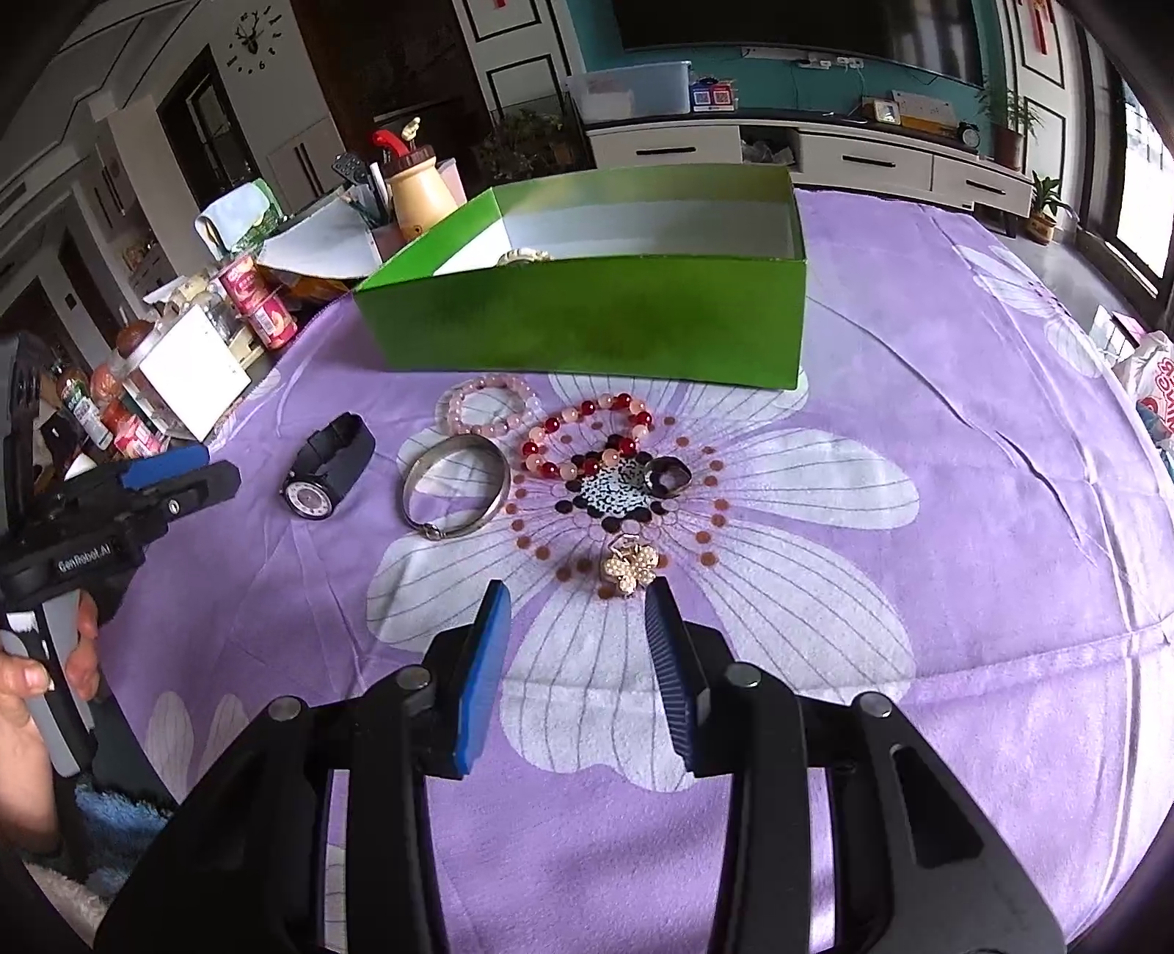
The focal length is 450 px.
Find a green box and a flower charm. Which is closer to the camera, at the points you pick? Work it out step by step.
Green box: pixel (679, 269), depth ≈ 18.2 cm
Flower charm: pixel (629, 568), depth ≈ 16.1 cm
Compare the depths: 16.1 < 18.2
Closer: flower charm
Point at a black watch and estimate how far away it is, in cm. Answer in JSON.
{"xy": [336, 468], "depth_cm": 22.4}
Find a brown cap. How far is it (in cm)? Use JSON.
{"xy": [422, 153], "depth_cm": 35.9}
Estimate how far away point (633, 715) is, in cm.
13.7
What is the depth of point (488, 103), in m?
1.572
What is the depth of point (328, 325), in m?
0.423
